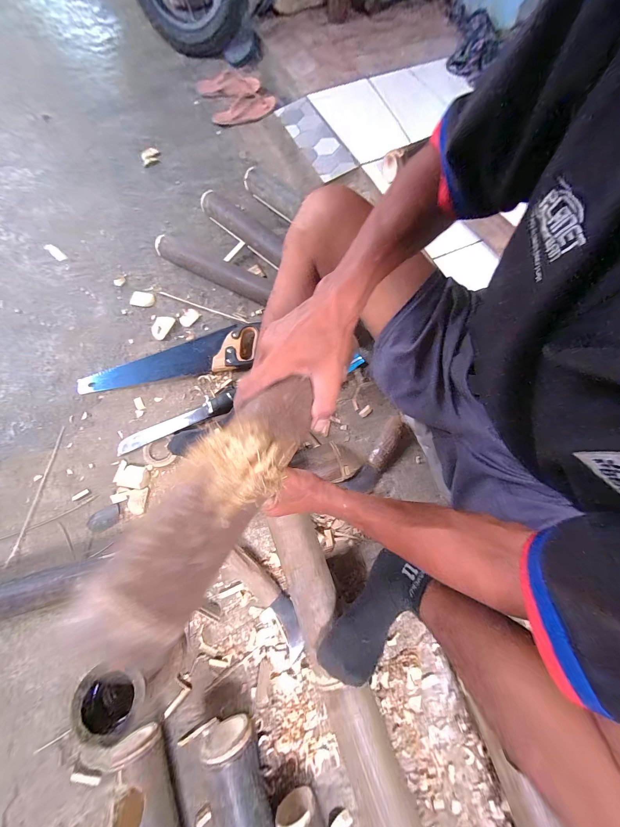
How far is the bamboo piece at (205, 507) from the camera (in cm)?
22.7
